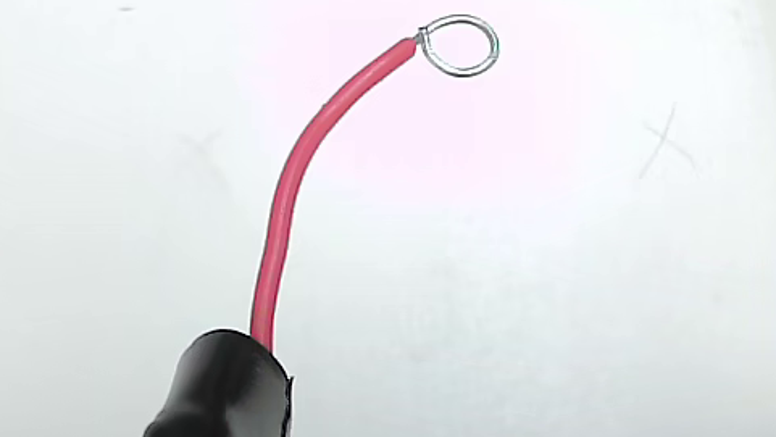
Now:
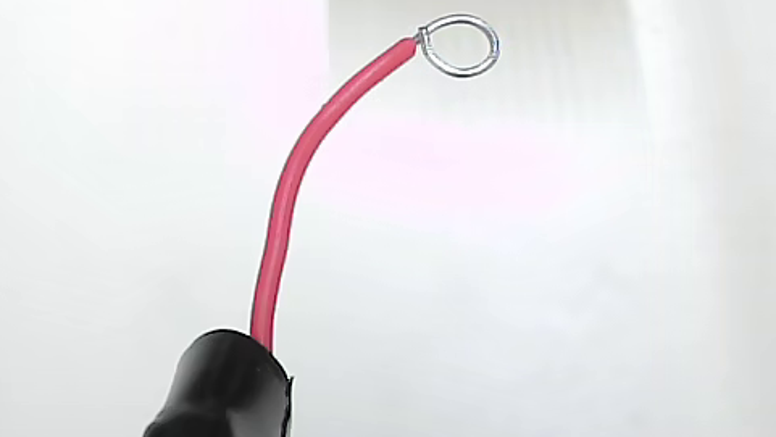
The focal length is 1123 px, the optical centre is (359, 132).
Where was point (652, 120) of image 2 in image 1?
out of view
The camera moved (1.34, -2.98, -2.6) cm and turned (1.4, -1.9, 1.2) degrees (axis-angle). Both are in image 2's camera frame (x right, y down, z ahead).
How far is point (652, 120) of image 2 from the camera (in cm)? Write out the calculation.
Same point in image 1: out of view, so can't triangulate
Estimated depth ≈ 29.5 cm
